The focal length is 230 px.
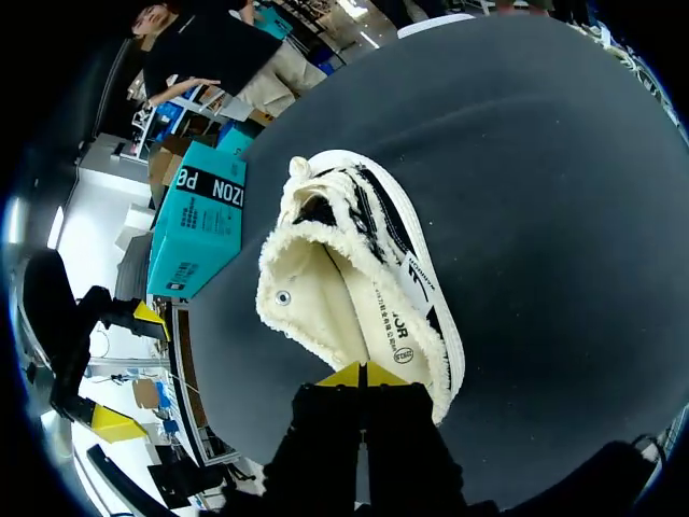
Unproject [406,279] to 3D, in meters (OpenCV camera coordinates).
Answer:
(0.030, 0.004, 0.139)

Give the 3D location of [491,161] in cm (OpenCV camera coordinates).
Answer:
(12.0, -10.2, 16.1)

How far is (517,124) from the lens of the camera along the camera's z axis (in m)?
0.145

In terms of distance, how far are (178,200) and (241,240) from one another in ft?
0.461

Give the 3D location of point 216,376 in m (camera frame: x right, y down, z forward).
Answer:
(-0.304, 0.220, 0.380)

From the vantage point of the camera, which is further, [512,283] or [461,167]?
[461,167]

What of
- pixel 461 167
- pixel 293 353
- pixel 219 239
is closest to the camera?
pixel 461 167

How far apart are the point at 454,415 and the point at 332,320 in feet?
0.436

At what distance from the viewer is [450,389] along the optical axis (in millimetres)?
120

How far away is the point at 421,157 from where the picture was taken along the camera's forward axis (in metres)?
0.199

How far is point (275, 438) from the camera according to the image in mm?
265

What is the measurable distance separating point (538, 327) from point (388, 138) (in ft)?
0.788

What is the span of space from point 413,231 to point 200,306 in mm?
531

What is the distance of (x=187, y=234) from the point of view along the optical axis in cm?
27.5

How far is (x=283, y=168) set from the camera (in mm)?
325

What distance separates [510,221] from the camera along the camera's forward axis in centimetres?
15.0

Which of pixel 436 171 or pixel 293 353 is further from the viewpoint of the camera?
pixel 293 353

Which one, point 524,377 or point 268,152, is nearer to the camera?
point 524,377

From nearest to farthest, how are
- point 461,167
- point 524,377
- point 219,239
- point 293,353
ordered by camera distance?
point 524,377, point 461,167, point 293,353, point 219,239

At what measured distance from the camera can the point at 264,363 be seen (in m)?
0.288

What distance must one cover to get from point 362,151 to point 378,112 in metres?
0.066

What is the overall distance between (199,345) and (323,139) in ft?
1.770

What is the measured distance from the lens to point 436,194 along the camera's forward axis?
0.615ft
